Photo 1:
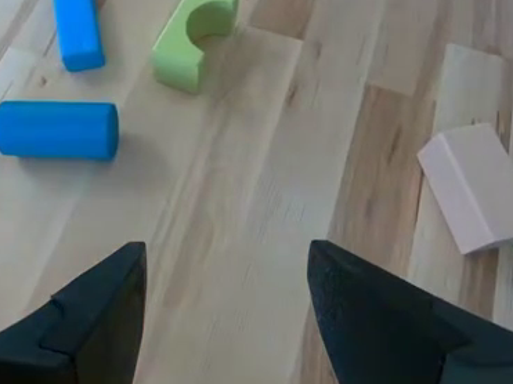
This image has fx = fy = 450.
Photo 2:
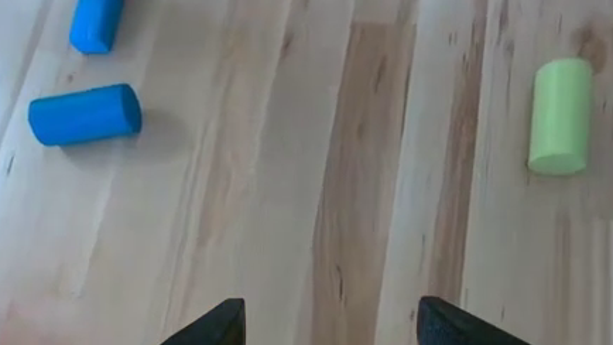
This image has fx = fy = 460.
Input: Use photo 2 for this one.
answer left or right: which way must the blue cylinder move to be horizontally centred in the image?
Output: right
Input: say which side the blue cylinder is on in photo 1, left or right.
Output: left
